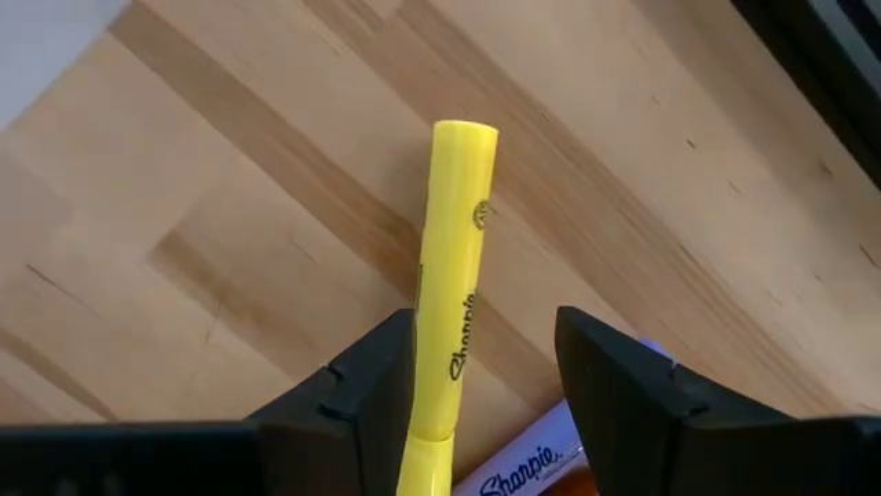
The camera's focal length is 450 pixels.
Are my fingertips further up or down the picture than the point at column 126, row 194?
down
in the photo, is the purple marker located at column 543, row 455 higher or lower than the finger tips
lower
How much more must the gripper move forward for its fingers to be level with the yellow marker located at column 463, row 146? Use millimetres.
22 mm
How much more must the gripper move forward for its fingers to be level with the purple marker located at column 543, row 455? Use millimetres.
11 mm
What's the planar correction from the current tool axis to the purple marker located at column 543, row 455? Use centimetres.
1.9 cm to the right and 5.4 cm down
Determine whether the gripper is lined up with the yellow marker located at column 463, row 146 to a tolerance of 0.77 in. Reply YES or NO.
NO
